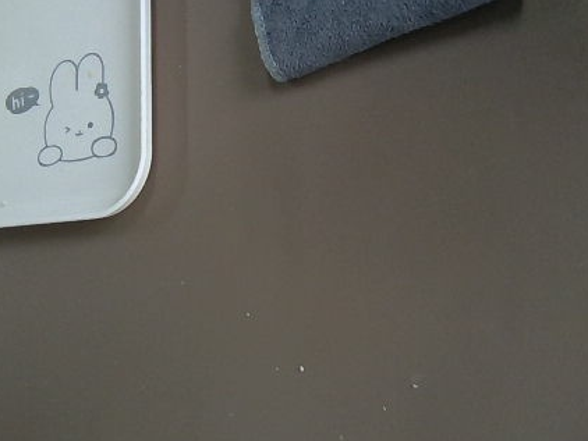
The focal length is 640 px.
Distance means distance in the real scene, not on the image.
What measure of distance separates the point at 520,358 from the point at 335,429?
0.09 m

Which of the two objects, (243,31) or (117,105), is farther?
(117,105)

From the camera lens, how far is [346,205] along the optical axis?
30.2 cm

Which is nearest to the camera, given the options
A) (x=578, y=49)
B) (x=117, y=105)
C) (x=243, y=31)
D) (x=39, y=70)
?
(x=578, y=49)

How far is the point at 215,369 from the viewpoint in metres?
0.33

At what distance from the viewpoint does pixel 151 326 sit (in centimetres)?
34.7

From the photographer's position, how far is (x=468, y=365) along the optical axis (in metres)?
0.27

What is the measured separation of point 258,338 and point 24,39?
0.803ft

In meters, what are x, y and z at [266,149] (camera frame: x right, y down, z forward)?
(-0.014, -0.036, 0.323)

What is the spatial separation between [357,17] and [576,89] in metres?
0.10

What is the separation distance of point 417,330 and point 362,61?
0.13 metres

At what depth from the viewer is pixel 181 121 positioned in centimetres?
34.7

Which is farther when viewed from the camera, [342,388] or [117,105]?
[117,105]

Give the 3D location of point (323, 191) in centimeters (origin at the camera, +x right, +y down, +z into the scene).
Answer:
(1.4, -1.4, 30.7)

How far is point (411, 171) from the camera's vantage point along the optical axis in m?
0.29

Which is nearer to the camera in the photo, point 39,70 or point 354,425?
point 354,425

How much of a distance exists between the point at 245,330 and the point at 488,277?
121mm

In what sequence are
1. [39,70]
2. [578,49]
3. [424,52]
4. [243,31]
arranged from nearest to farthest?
[578,49], [424,52], [243,31], [39,70]

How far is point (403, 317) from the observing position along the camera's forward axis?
0.29 meters

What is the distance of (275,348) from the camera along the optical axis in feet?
1.03

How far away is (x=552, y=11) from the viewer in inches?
10.47

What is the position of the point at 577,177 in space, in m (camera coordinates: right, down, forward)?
(0.115, -0.017, 0.258)

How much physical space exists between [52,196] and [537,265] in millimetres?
272
